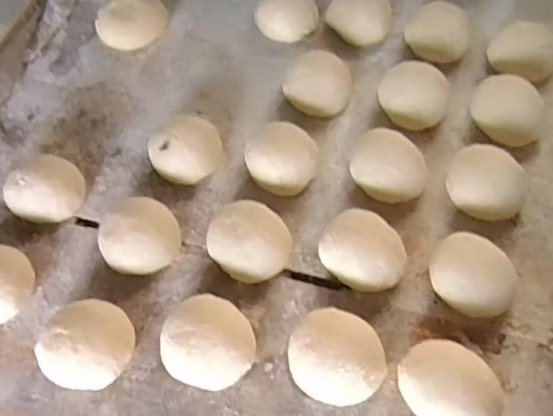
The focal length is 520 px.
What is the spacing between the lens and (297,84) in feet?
1.588

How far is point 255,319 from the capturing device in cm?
40.3

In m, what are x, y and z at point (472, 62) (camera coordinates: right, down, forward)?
(0.194, -0.144, 0.516)

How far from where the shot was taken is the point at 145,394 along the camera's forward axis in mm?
382

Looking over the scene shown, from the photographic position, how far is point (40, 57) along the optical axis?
546mm

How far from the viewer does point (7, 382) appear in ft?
1.286

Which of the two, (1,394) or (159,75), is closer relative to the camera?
(1,394)

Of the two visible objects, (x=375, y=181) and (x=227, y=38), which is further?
(x=227, y=38)

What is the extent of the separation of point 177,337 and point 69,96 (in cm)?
29.2

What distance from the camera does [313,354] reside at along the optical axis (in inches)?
14.05

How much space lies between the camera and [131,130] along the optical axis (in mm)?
498

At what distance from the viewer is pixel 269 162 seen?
434 mm

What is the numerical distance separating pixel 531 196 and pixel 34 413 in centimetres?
42.7

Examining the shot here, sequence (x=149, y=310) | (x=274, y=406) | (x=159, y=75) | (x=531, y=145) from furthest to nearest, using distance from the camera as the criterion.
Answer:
(x=159, y=75) > (x=531, y=145) > (x=149, y=310) > (x=274, y=406)

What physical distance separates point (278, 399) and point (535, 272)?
0.226 m

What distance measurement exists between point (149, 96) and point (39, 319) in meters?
0.233

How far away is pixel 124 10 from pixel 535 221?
44.4 cm

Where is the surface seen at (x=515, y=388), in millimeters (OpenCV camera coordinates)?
(172, 130, 375)

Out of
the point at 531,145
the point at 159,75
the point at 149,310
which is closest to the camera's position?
the point at 149,310

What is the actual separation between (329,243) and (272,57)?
0.222 m

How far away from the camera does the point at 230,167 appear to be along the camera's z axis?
474 mm

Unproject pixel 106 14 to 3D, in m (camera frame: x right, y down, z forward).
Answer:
(-0.176, -0.199, 0.538)

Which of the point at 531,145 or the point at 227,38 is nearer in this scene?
the point at 531,145
